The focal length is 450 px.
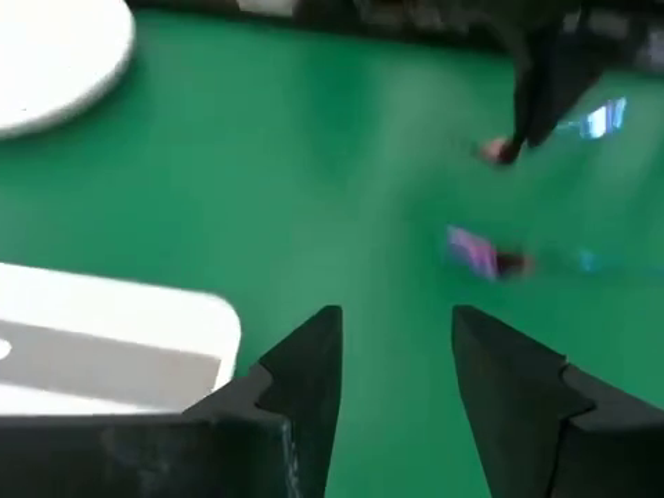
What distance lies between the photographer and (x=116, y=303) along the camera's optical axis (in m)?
0.249

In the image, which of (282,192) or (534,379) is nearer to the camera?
(534,379)

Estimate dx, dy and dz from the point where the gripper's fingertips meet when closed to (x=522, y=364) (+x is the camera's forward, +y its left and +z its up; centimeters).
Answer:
(-3.6, -1.4, 0.1)

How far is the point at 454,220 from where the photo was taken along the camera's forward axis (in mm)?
308

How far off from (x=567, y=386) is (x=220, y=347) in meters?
0.219

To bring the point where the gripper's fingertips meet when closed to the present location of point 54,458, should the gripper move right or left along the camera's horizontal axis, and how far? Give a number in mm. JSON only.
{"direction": "left", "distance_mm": 39}

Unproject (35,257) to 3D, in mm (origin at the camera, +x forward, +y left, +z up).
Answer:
(305, 194, -6)

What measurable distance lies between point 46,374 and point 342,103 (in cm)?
27.5

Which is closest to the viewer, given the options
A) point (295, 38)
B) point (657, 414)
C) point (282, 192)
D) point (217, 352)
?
point (657, 414)

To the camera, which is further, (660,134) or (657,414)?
(660,134)

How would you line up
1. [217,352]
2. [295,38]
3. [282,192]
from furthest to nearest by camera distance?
[295,38]
[282,192]
[217,352]

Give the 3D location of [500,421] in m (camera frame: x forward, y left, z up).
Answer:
(0.079, -0.030, -0.031)

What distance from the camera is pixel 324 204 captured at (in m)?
0.318

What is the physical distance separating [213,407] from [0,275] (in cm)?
24.4

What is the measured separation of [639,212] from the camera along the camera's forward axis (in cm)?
30.6

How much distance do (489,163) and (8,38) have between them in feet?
1.306

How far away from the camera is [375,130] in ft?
1.148

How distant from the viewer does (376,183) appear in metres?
0.326

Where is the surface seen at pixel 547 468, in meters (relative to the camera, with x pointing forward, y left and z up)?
(0.064, -0.032, -0.033)

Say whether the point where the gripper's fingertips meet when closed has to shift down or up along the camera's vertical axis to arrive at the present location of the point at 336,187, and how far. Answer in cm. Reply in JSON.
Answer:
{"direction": "up", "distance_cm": 6.5}

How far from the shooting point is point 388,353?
10.49 inches

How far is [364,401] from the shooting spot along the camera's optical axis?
0.831ft

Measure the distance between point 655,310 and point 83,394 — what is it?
34.8 cm

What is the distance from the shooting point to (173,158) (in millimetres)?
341

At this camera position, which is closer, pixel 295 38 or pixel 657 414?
pixel 657 414

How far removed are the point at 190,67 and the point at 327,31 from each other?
0.410 feet

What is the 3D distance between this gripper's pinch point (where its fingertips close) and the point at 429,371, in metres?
0.165
